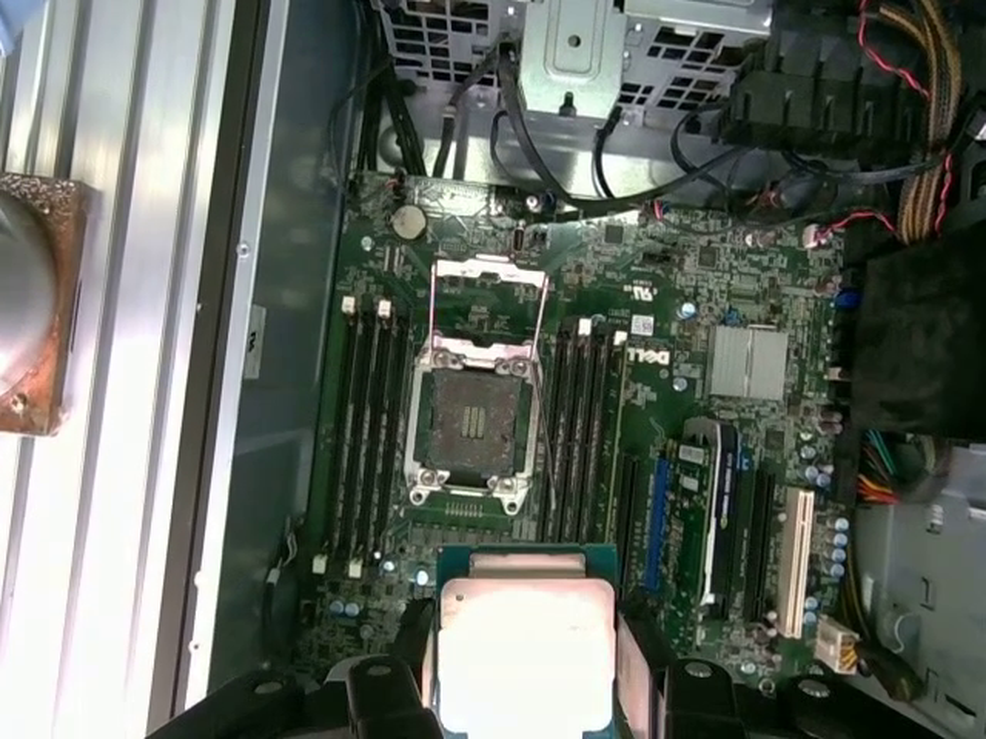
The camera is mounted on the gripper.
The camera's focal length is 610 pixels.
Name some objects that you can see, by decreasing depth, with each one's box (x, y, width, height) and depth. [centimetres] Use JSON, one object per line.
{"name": "green computer motherboard", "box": [297, 174, 549, 516], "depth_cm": 36.7}
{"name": "rusty brown metal block", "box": [0, 174, 89, 262], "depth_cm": 36.7}

